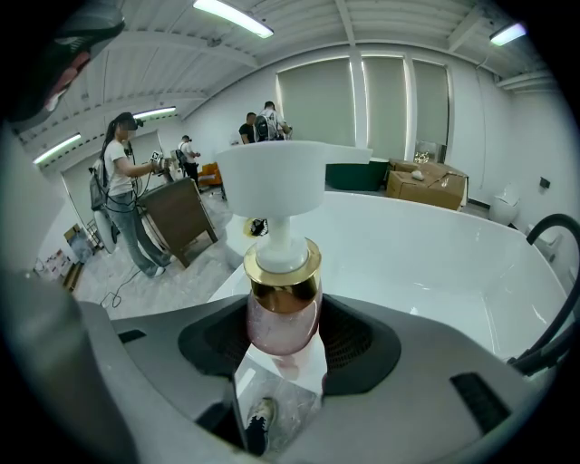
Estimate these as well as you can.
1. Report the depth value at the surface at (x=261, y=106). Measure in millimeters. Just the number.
2381
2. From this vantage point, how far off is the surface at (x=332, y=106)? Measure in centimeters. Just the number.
195.0
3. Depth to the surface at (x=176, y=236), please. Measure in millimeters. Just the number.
961
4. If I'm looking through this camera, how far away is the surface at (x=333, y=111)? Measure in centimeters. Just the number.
199.0
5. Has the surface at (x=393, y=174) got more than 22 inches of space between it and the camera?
Yes.
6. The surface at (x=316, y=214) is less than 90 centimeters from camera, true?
Yes.
